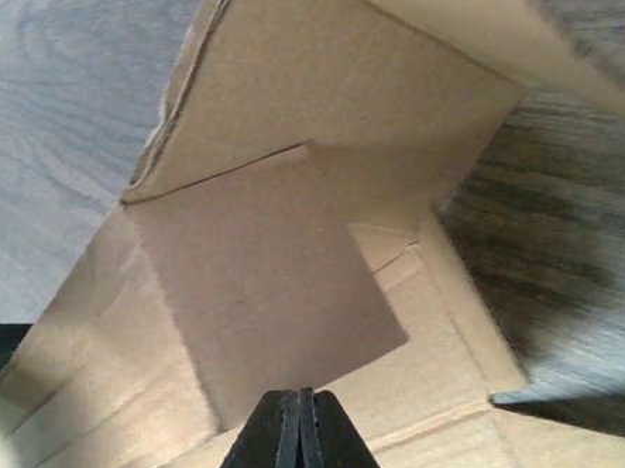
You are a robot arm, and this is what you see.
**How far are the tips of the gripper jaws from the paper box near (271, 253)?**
3.2 cm

